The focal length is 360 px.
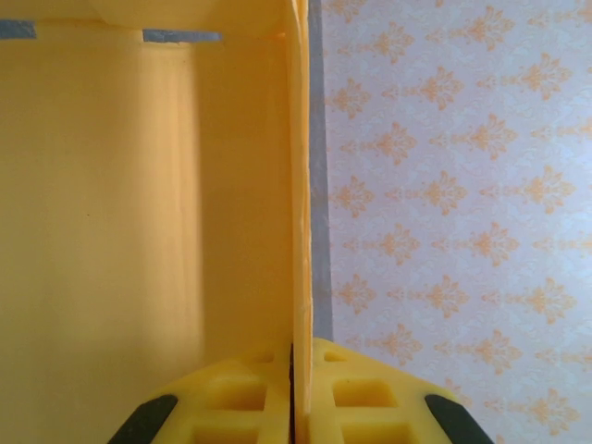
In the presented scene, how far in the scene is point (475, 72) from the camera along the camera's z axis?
18.74 inches

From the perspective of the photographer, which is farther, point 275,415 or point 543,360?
point 543,360

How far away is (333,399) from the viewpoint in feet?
0.21

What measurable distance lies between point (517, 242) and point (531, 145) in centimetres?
12.5

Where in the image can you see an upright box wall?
(139, 203)

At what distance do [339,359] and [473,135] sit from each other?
0.48m

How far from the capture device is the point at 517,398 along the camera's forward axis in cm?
46.7

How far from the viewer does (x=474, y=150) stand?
1.570ft

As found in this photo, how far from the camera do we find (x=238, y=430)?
57 millimetres

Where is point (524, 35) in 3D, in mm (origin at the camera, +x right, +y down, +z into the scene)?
(288, -235, 458)

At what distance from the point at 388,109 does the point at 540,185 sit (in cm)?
21.9

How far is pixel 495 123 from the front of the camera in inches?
18.50

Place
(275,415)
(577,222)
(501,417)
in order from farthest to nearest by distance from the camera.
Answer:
(501,417) > (577,222) > (275,415)

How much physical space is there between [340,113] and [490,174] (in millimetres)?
221

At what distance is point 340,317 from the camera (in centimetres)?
53.7

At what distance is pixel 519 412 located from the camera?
467mm

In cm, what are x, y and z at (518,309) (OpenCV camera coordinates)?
(28.4, 11.7, 46.5)
